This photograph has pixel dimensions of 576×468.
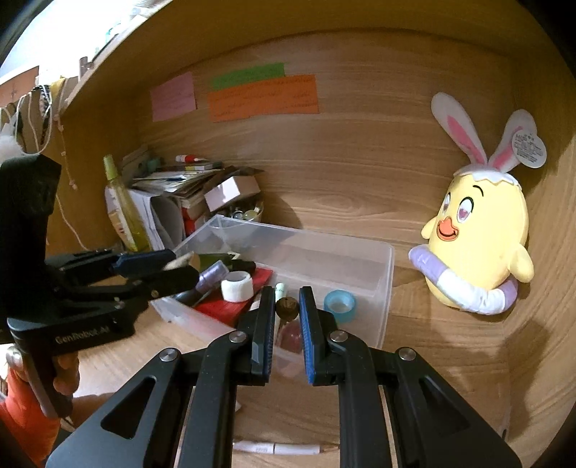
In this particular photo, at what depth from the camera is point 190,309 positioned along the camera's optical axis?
0.188 metres

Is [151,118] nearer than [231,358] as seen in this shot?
No

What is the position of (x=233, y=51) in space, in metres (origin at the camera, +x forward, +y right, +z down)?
(0.269, -0.086, -0.319)

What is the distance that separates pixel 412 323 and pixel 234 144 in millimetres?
403

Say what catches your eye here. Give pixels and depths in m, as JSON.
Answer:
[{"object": "small brown ball", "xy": [287, 308], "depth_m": 0.121}, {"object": "tape roll", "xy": [338, 306], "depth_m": 0.244}]

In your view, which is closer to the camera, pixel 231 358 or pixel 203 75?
pixel 231 358

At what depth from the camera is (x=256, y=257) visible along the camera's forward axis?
0.340m

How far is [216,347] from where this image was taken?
0.071m

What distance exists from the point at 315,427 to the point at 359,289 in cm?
18.7

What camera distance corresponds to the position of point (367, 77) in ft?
0.765

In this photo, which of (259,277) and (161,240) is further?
(161,240)

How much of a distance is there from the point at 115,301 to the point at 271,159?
1.089 feet

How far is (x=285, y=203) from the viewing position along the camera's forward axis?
407mm

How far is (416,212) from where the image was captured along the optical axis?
313mm

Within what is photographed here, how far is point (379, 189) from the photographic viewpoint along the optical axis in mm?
322

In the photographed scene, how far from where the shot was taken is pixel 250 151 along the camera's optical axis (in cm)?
37.4

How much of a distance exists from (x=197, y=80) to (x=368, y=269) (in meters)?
0.440

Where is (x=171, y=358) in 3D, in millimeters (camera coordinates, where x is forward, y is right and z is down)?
(63, -40, 42)
